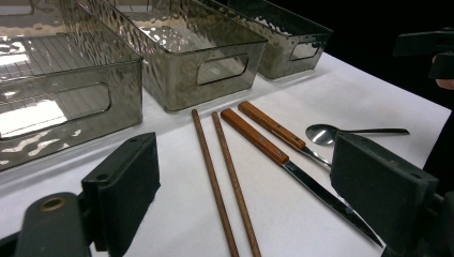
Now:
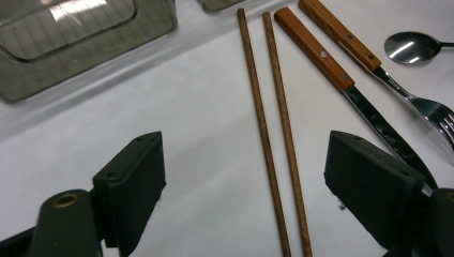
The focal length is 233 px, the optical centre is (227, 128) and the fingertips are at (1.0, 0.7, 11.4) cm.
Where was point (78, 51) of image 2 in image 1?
[46, 137]
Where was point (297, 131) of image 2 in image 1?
[248, 197]
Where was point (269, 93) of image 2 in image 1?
[221, 169]
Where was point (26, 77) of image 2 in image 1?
out of view
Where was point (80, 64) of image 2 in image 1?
[47, 148]
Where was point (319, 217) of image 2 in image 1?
out of view
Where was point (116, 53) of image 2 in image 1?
[84, 139]
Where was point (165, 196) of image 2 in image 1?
out of view
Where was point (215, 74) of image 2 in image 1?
[174, 155]
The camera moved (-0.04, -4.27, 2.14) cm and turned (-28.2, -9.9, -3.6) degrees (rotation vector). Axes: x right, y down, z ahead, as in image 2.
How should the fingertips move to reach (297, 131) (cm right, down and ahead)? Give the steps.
In image 1: (248, 197)
Lens distortion: small
With the camera's turn undone = (248, 197) rotated by (28.2, 9.9, 3.6) degrees = (289, 82)
Parallax in y = 82 − 131 = -49 px
Pixels from centre = 82 − 128 = -46 px
Depth = (focal length × move down − pixels from centre × move ahead) / parallax = (233 × (-4.27) − (-46) × 2.14) / (-49) = (-994.91 − (-98.44)) / (-49) = -896.47 / (-49) = 18.3 cm
Right of the camera = (x − centre x) × depth / focal length = (297 − 227) × 18.3 / 233 = 5.5 cm
Down from the camera = (y − centre y) × depth / focal length = (131 − 128) × 18.3 / 233 = 0.2 cm
Offset = (right, down, depth) − fingertips = (5.5, 0.2, 18.3) − (1.0, 0.7, 11.4) = (4.5, -0.5, 6.9) cm
Would closing now pinch that exact spot? no
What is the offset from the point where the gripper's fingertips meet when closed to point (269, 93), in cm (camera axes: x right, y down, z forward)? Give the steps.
In image 1: (221, 169)
Lens distortion: small
With the camera's turn undone = (221, 169) rotated by (28.2, 9.9, 3.6) degrees = (264, 52)
Parallax in y = 52 − 93 = -41 px
Pixels from centre = 52 − 128 = -76 px
Depth = (focal length × move down − pixels from centre × move ahead) / parallax = (233 × (-4.27) − (-76) × 2.14) / (-41) = (-994.91 − (-162.64)) / (-41) = -832.27 / (-41) = 20.3 cm
Right of the camera = (x − centre x) × depth / focal length = (269 − 227) × 20.3 / 233 = 3.7 cm
Down from the camera = (y − centre y) × depth / focal length = (93 − 128) × 20.3 / 233 = -3.0 cm
Offset = (right, down, depth) − fingertips = (3.7, -3.0, 20.3) − (1.0, 0.7, 11.4) = (2.7, -3.7, 8.9) cm
Would closing now pinch that exact spot? no
